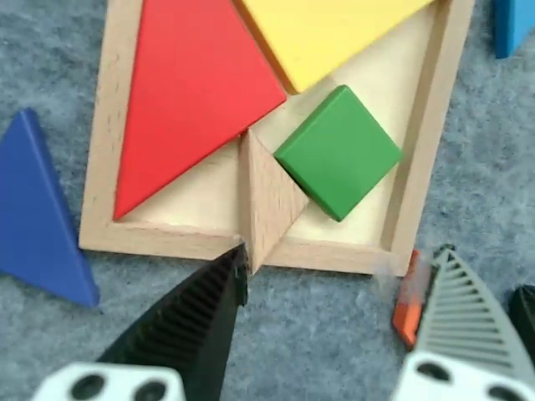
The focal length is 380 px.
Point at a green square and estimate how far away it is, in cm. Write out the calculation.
Location: (338, 152)
Edge pixels: (303, 190), (373, 118)
Size in pixels = √((373 - 303)² + (190 - 118)²) = 100 px
Physical size ≈ 3.6 cm
Distance from the camera = focal length × physical size / size in pixels = 380 × 3.6 / 100 = 13.7 cm
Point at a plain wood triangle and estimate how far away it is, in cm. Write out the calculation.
Location: (267, 201)
Edge pixels: (238, 200), (308, 200)
Size in pixels = 308 - 238 = 70 px
Physical size ≈ 2.5 cm
Distance from the camera = focal length × physical size / size in pixels = 380 × 2.5 / 70 = 13.6 cm
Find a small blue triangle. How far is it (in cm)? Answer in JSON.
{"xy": [514, 25], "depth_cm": 14.3}
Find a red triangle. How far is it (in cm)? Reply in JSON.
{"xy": [188, 93], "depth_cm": 11.9}
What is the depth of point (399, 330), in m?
0.159
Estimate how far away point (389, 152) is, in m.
0.140
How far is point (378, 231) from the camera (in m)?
0.152
